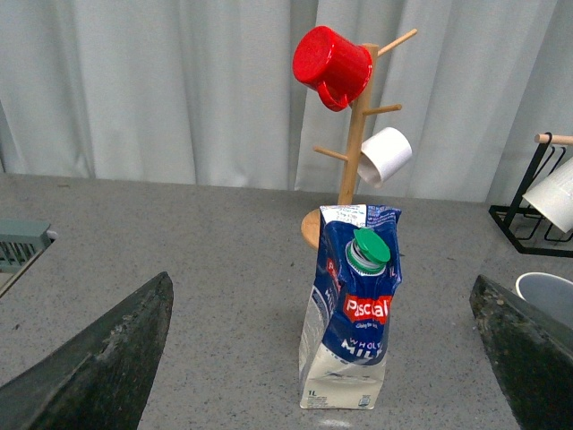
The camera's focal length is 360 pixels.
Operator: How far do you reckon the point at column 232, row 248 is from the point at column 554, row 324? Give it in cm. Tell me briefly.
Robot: They're about 49.9cm apart.
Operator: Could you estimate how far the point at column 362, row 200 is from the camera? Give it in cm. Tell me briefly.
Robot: Close to 70.2cm.
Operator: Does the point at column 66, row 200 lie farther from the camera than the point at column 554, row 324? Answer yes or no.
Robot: Yes
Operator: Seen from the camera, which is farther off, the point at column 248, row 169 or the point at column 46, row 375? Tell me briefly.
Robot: The point at column 248, row 169 is further.
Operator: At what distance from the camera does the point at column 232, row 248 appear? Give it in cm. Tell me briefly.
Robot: It's roughly 55.6cm from the lens.
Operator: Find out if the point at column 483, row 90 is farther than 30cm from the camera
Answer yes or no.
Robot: Yes
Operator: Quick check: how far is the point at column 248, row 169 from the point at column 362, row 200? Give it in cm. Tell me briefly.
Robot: It's about 23.0cm.
